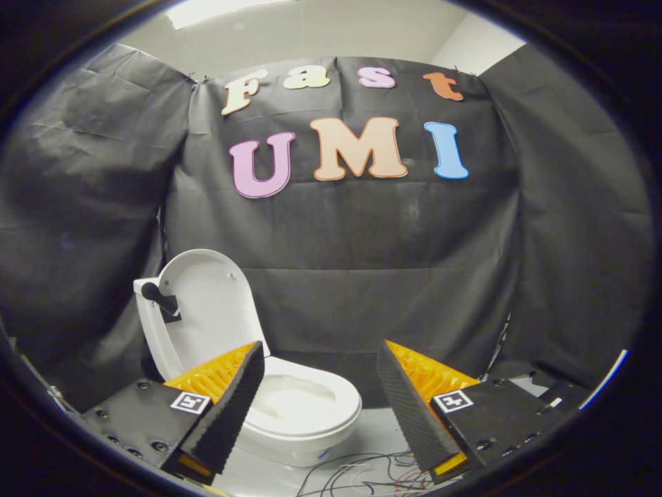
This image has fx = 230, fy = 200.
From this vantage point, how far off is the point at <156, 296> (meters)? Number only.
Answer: 0.362
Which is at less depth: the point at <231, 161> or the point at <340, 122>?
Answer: point at <340, 122>
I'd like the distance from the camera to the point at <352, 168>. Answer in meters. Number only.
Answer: 0.771
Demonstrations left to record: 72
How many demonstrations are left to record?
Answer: 72 demonstrations
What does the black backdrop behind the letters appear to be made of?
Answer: The backdrop appears to be made of a creased, fabric-like sheet material.
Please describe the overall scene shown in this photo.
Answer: A wide-angle view shows a white toilet with its lid raised, standing in front of black sheeting. Colourful letters spelling "Fast UMI" are attached to the sheeting. Two gripper fingers with orange and black parts extend into the foreground, and some cables lie on the floor.
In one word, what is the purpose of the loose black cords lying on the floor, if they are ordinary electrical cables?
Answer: Wiring
